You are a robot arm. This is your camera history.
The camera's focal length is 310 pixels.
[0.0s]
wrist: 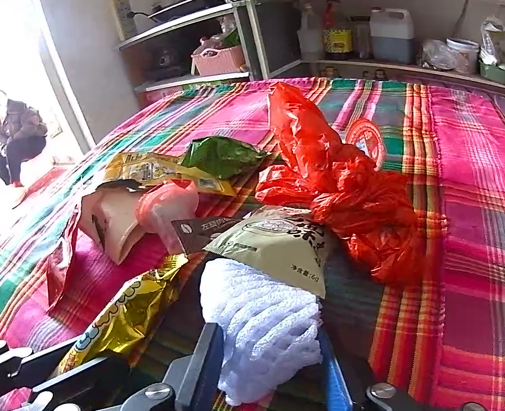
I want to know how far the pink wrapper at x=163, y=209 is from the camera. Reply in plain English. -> Roughly 7.6 inches.
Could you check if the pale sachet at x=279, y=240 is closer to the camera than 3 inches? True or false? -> false
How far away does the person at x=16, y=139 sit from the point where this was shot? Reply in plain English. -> Close to 71.2 inches.
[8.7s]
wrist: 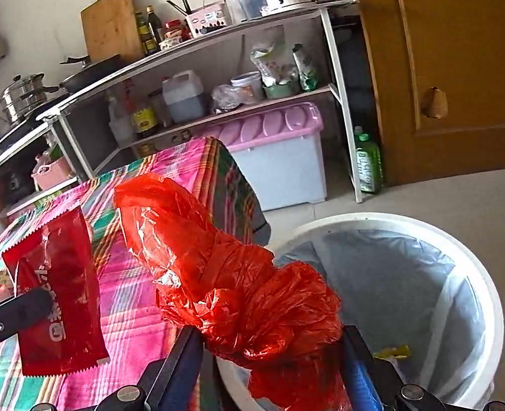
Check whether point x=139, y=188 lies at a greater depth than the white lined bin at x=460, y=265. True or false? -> false
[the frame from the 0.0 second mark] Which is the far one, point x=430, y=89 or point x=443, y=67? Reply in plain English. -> Farther: point x=443, y=67
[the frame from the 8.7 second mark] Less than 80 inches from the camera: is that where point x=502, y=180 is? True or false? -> true
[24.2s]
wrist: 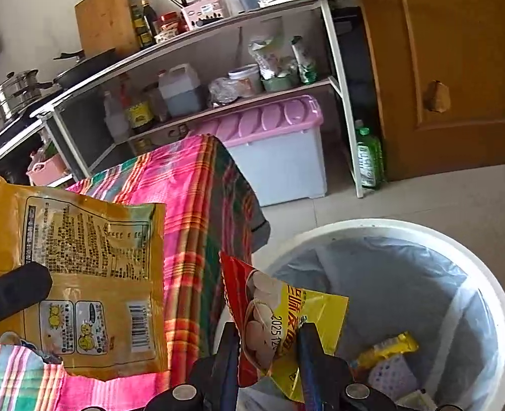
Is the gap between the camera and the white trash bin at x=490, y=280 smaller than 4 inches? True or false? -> false
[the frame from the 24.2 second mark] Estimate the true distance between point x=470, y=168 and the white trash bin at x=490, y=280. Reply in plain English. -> Best guess: 44.7 inches.
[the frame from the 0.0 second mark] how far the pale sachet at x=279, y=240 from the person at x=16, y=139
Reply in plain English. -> approx 98.8 inches
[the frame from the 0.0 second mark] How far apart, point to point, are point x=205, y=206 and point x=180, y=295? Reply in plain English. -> roughly 3.3 inches
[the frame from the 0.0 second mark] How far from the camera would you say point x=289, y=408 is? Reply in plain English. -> I'd say 4.2 inches.
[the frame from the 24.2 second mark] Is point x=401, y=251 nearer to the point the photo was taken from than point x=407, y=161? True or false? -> true
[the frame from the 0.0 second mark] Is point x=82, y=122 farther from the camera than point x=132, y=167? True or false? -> true
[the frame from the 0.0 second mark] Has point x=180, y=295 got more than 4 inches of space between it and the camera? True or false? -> true
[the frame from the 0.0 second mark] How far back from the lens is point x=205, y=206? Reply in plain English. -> I'd estimate 9.4 inches.
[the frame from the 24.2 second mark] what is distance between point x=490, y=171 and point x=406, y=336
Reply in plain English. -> approx 44.2 inches
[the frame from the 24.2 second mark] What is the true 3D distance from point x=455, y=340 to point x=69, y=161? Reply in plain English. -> It comes to 50.3 inches.
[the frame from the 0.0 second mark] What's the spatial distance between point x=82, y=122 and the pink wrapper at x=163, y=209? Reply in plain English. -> Around 53.1 inches, point to point.
